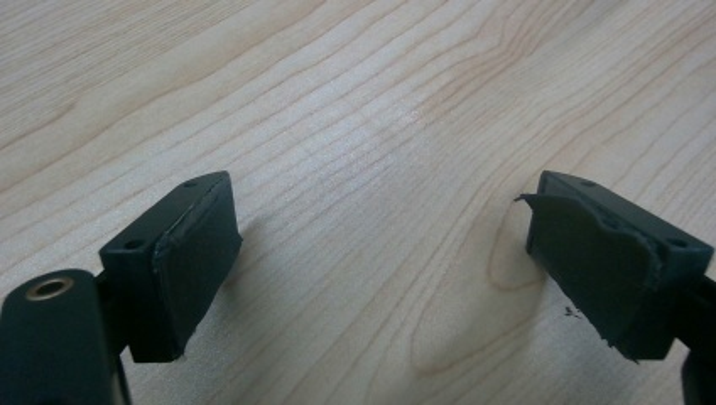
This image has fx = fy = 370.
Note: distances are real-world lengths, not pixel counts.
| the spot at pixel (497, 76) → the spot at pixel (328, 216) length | 77mm |
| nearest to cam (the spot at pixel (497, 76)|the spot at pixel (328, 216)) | the spot at pixel (328, 216) |
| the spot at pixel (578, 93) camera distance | 125mm |
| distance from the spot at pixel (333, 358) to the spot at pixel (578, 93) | 117mm |
